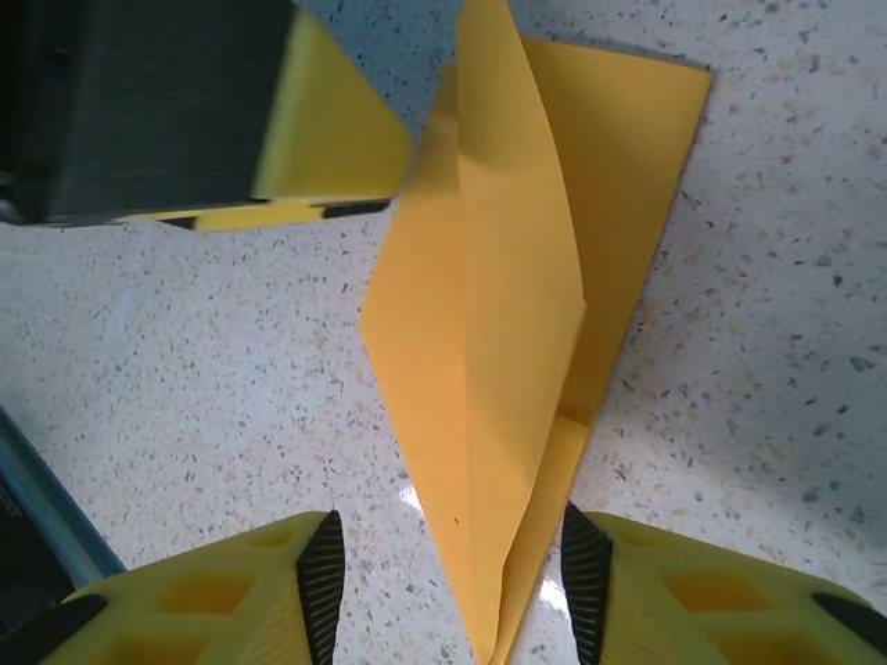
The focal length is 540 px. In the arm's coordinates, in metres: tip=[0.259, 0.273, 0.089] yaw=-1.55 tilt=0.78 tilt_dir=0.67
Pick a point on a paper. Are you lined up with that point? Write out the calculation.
Paper: pixel (531, 215)
Going straight down, the gripper lands at: (591, 484)
Error right in the image: about -0.002 m
Error up in the image: about 0.072 m
Image right, in the arm's axes = (cos(yaw), sin(yaw)) = (cos(-1.55), sin(-1.55)) = (0.021, -1.000)
Image up, in the arm's axes = (-sin(yaw), cos(yaw)) = (1.000, 0.021)
Move = error right * image right + error up * image up = -0.002 * (0.021, -1.000) + 0.072 * (1.000, 0.021) = (0.072, 0.004) m
New position = tip + move = (0.259, 0.273) + (0.072, 0.004) = (0.331, 0.277) m
Distance to move = sqrt(0.072^2 + 0.004^2) = 0.072 m
Lined up (within 0.02 m)? 0.072 >= 0.02, so no
